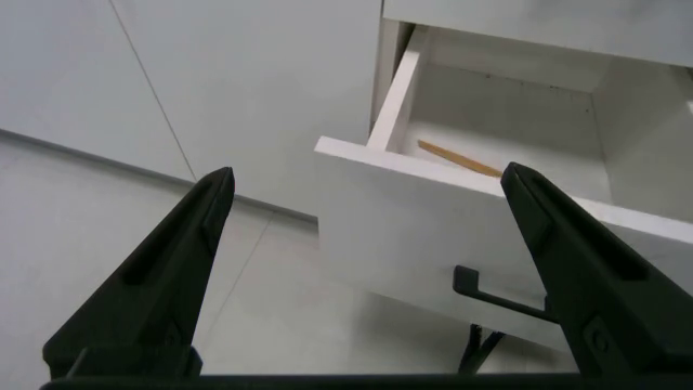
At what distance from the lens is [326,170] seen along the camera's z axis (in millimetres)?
284

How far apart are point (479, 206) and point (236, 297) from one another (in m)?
0.609

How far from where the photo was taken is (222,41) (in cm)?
48.7

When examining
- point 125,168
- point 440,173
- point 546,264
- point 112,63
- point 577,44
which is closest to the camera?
point 546,264

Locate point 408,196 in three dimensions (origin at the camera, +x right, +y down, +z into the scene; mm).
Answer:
(50, -3, 277)

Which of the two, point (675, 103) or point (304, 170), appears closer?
point (675, 103)

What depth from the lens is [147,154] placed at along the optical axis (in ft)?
2.463

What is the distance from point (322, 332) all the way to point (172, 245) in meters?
0.652

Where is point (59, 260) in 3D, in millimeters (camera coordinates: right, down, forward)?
(-636, 133, 787)

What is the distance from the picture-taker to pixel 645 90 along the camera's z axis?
0.450 m

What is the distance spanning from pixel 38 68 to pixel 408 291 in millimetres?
775

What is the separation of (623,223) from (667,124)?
0.874ft

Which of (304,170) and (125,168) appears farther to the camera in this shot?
(125,168)

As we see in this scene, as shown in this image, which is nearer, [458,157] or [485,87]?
[458,157]

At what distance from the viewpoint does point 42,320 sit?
0.710m

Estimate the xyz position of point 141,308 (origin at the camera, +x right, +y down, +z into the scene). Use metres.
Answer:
(-0.042, 0.022, 0.072)

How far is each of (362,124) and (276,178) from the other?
0.758 ft

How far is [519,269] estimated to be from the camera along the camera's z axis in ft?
0.988

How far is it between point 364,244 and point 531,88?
1.508 feet

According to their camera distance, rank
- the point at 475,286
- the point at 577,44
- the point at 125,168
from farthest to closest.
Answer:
the point at 125,168 > the point at 577,44 > the point at 475,286

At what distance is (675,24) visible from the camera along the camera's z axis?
326mm

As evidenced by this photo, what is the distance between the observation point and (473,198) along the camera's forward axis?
0.845 feet

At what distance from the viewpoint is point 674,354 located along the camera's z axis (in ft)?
0.208
